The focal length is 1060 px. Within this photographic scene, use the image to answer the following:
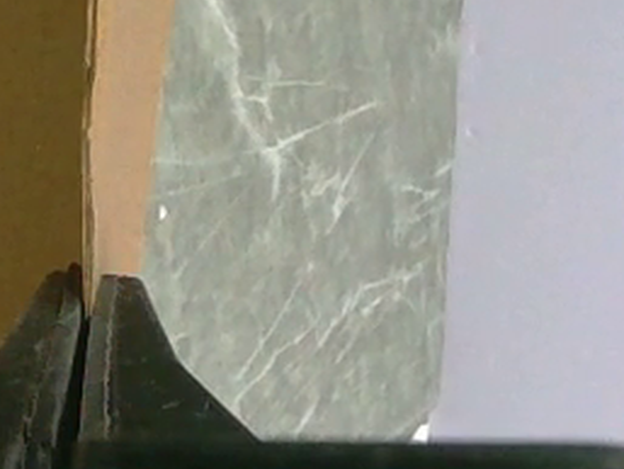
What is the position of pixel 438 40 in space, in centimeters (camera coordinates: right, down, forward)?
(6.1, -9.8, 53.9)

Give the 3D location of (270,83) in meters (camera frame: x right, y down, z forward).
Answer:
(-0.016, -0.056, 0.390)

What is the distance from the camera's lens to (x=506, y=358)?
65.5cm

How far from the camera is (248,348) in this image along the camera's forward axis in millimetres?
424

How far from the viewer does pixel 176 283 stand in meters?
0.36

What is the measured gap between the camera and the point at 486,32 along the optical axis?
1.860 feet

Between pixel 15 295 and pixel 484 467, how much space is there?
140 mm

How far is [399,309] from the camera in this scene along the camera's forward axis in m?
0.57

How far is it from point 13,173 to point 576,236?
0.47 meters

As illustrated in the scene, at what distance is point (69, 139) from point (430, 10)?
0.39 metres

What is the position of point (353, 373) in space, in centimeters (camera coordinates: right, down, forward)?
(1.8, 6.8, 53.6)

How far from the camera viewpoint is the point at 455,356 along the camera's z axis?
0.67m

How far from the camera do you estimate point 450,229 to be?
627 millimetres

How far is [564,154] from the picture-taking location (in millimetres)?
579

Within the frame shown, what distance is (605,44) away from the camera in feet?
1.78
